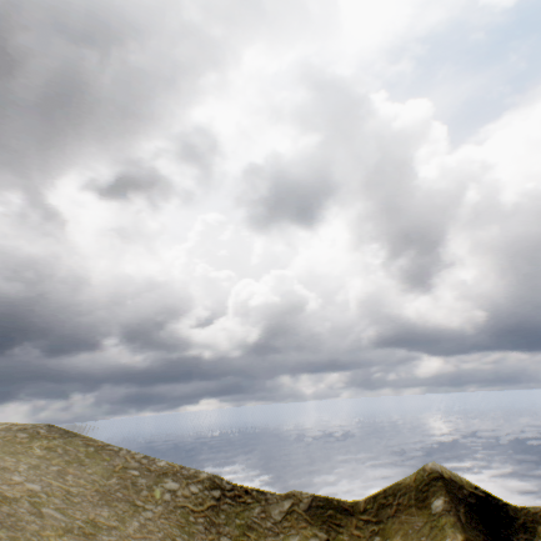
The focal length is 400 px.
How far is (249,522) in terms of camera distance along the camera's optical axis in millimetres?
26274

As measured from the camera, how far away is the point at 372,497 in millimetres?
28413

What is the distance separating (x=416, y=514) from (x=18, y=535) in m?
22.7

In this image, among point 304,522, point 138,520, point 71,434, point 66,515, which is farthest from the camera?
point 71,434

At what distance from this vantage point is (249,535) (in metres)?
25.3

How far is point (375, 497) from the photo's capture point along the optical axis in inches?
1115

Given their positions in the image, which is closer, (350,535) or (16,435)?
(350,535)

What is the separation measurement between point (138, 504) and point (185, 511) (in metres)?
3.24

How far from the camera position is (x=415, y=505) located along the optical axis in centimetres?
2640

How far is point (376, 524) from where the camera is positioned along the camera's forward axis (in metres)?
26.3

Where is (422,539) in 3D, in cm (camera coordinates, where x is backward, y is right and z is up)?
(-2402, 901, -1628)

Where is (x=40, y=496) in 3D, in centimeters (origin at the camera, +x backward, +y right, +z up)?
(-2007, -1226, -1214)

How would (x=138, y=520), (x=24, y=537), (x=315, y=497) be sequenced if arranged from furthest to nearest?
(x=315, y=497)
(x=138, y=520)
(x=24, y=537)

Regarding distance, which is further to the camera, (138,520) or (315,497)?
(315,497)

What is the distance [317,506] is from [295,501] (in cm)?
160

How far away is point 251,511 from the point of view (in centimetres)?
2732

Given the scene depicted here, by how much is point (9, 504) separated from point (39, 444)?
12447 mm

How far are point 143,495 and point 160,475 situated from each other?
2.84 meters

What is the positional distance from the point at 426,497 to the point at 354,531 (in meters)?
5.27

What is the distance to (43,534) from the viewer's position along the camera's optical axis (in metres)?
16.3

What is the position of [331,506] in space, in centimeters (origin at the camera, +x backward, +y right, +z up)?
(-2821, 422, -1702)

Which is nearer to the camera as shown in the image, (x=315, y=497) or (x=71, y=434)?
(x=315, y=497)

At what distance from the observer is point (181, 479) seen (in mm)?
28819
